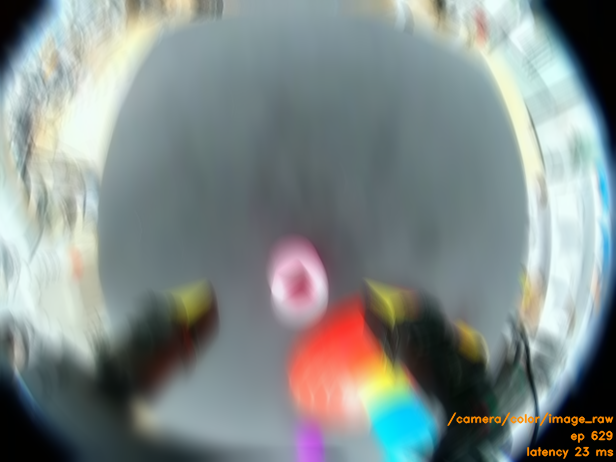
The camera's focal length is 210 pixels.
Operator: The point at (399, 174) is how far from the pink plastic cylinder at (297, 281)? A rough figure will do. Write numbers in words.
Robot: One hundred thirty-six millimetres
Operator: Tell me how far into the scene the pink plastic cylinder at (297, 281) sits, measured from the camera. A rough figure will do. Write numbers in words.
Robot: One hundred nineteen millimetres
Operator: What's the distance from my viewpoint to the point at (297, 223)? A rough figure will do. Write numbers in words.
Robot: One hundred sixty-seven millimetres
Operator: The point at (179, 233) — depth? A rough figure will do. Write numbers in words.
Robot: One hundred fifty-eight millimetres
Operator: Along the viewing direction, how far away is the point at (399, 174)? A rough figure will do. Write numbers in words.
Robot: One hundred seventy-four millimetres
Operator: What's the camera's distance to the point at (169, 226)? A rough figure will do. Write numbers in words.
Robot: One hundred fifty-seven millimetres
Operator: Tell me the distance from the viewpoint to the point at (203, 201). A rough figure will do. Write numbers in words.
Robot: One hundred fifty-nine millimetres
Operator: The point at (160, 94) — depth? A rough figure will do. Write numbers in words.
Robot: One hundred fifty millimetres
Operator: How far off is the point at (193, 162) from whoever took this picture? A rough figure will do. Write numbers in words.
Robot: One hundred fifty-eight millimetres
